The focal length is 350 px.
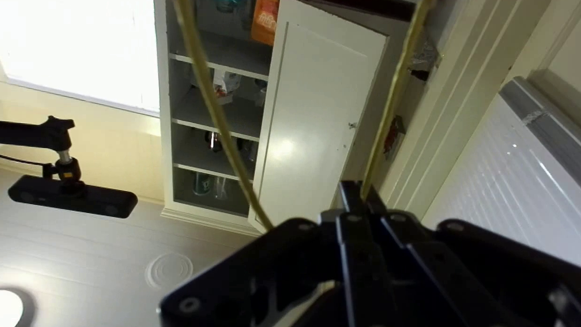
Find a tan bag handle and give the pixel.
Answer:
(397,88)

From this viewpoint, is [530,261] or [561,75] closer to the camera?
[530,261]

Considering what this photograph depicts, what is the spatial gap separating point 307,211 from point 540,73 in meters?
0.954

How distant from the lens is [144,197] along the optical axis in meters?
2.357

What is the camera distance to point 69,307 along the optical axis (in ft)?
5.891

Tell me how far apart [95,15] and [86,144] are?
0.832m

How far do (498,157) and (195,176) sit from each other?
1.467 m

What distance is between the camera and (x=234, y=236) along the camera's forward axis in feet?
7.071

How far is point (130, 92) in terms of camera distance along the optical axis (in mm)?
1888

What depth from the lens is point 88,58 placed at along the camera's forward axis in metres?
1.807

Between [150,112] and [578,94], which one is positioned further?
[150,112]

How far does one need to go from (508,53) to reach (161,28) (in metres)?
1.118

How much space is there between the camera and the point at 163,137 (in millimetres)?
1593

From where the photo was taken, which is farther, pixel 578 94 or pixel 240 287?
pixel 578 94

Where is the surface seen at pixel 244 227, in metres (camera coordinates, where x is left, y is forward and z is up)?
(0.252, 1.888, -0.352)

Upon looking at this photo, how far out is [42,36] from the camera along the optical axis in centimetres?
177.2

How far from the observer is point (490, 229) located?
2.321 feet

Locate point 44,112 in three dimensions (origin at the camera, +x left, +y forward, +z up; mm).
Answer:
(1444, 2036, 297)
